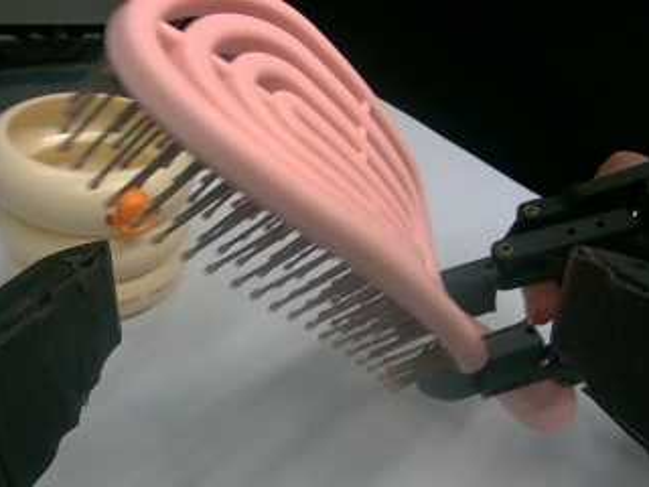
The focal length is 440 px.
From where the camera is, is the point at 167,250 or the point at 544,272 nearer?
the point at 544,272

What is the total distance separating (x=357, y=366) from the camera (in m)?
0.276

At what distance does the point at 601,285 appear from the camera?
0.080 m

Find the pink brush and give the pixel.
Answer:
[291, 173]

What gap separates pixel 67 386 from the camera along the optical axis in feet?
0.226

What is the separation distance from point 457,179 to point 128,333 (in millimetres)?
389

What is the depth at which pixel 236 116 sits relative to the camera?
73 millimetres

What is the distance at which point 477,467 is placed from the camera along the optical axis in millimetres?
250

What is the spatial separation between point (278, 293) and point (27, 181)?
16.7 cm

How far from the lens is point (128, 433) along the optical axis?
206 mm

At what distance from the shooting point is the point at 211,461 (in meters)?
0.209

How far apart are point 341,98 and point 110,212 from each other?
13.1 cm

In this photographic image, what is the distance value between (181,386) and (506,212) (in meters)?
0.383

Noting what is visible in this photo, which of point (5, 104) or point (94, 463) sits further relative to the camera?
point (5, 104)

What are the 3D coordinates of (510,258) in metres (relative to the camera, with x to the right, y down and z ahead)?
(0.067, 0.006, 0.165)

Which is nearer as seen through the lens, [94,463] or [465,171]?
[94,463]

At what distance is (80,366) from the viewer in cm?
7.2

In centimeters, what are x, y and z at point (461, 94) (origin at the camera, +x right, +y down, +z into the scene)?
(34.8, -38.1, 115.0)
